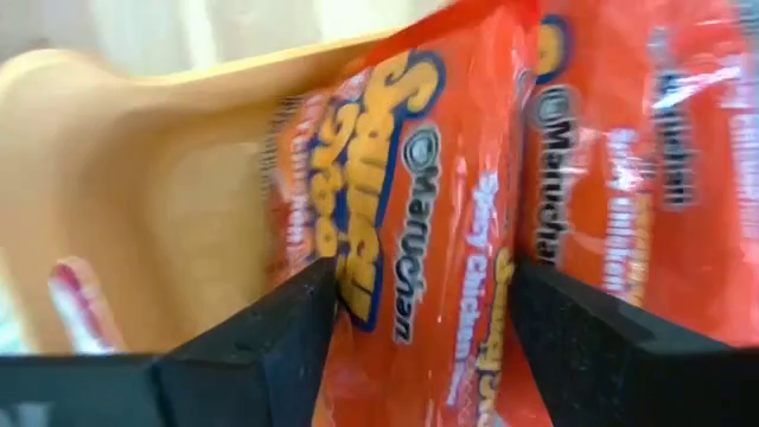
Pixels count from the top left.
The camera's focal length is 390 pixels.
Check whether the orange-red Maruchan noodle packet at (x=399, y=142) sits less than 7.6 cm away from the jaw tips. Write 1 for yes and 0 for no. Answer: 1
